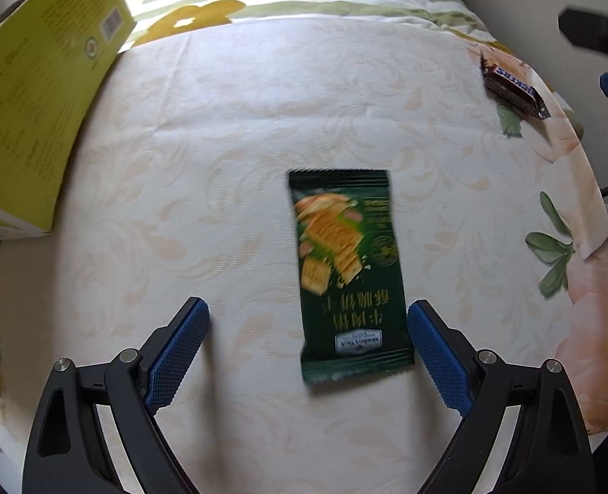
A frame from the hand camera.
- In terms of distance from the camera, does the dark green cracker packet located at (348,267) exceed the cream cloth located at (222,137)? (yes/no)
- No.
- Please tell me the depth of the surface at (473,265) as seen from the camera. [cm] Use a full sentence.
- The z-distance from the camera to the surface at (473,265) is 13.2 cm.
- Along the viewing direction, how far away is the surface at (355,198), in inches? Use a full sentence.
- The camera is separated from the surface at (355,198) by 5.4 in.
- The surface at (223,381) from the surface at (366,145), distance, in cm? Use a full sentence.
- A string stretched from the surface at (223,381) to the surface at (366,145) would measure 15.3 cm.
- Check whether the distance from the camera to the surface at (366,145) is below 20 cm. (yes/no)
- Yes.
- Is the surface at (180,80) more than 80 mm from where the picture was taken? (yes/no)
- Yes.
